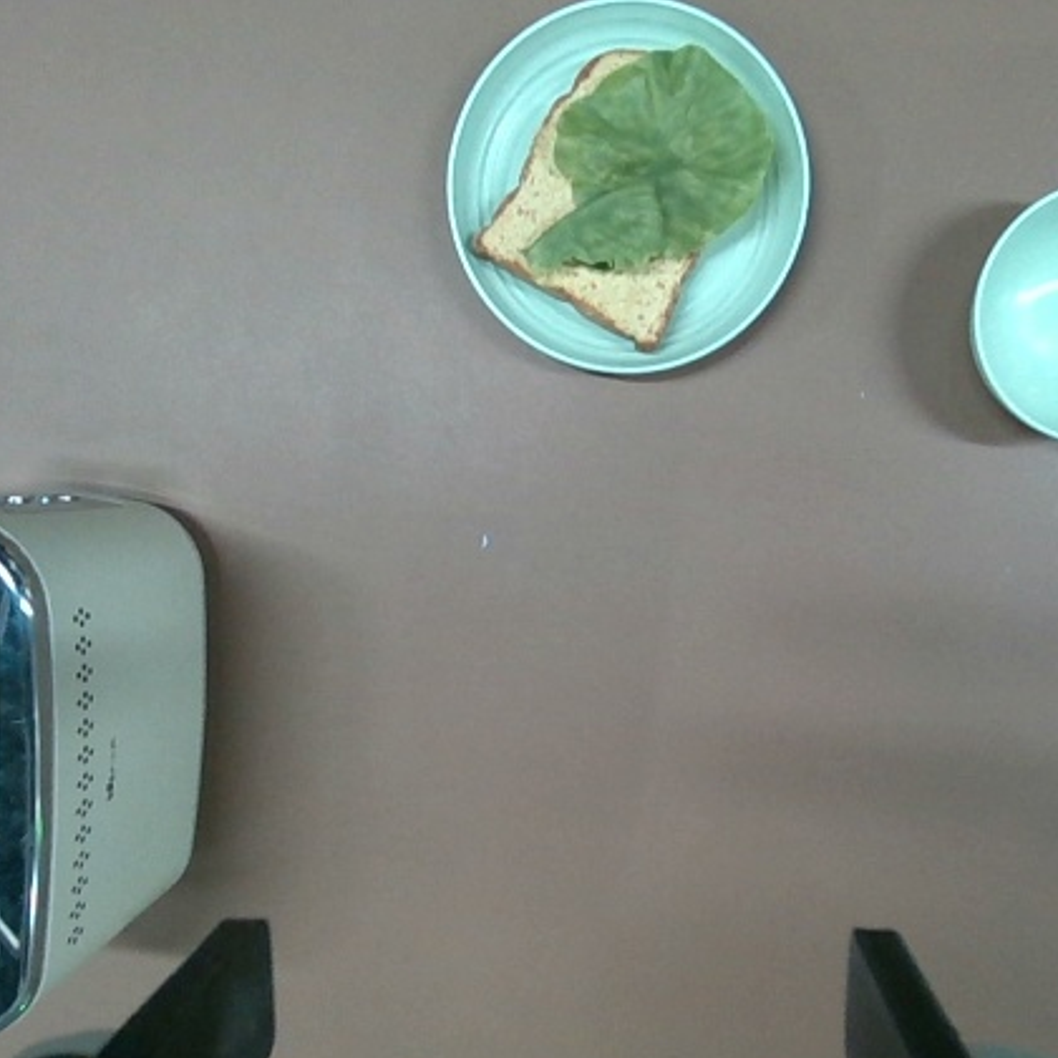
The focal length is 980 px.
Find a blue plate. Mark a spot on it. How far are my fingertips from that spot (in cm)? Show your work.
Where the fingertips would meet: pixel (561, 982), depth ≈ 16.4 cm
Blue plate: pixel (741, 273), depth ≈ 55.2 cm
Forward = object depth − fingertip depth = 55.2 − 16.4 = 38.8 cm
Right of the fingertips ≈ 7.8 cm
Down from the fingertips ≈ -25.5 cm
Straight-line distance = √(forward² + right² + down²) = √(38.8² + 7.8² + (-25.5)²) = 47.1 cm
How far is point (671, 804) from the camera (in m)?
0.604
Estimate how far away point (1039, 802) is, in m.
0.597
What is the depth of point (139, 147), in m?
0.560
